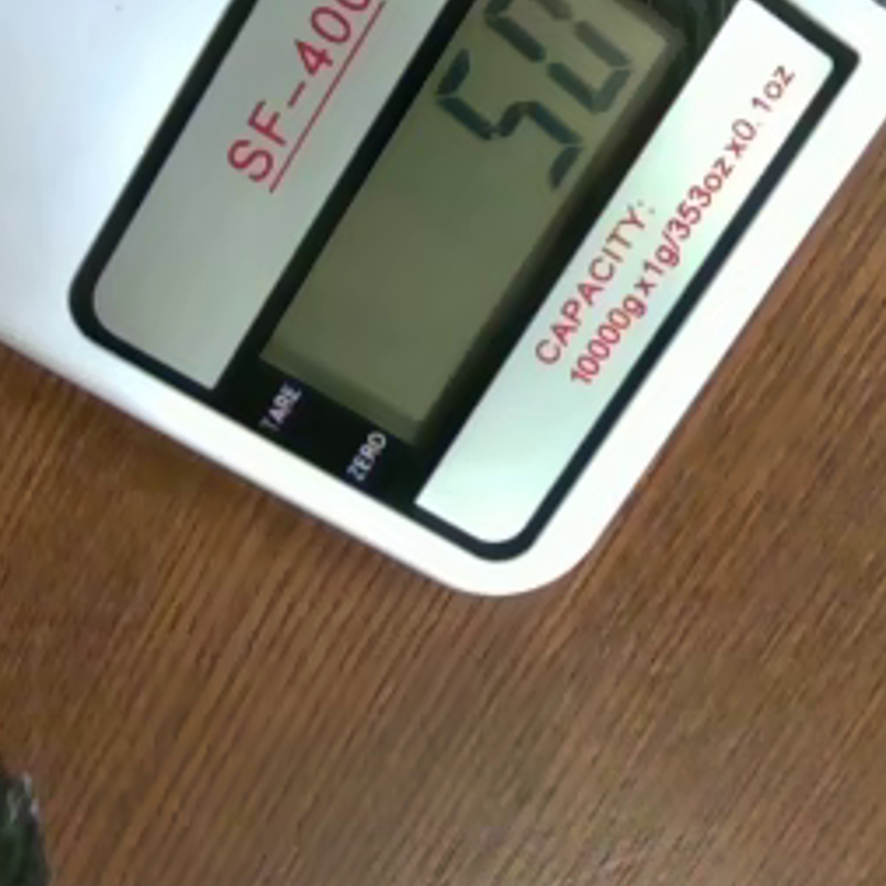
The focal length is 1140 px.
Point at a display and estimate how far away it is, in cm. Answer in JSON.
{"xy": [558, 57], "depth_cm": 11.6}
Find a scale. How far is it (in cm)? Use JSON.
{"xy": [355, 117], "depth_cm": 11.5}
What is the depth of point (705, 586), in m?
0.149
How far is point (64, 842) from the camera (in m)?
0.154
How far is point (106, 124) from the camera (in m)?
0.112
